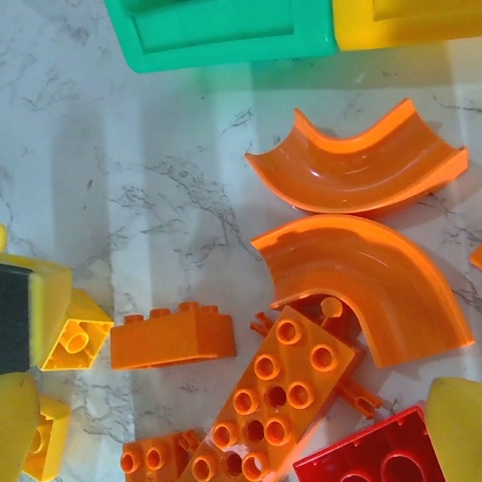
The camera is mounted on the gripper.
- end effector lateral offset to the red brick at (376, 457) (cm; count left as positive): -4.6
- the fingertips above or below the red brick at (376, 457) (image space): above
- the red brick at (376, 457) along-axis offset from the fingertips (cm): 1.7
